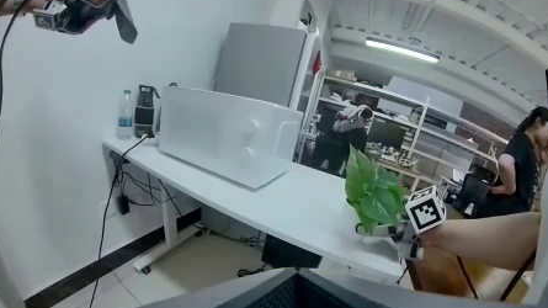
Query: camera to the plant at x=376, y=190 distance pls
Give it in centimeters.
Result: 36 centimeters.
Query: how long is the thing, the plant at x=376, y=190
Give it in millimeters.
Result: 171 millimeters.
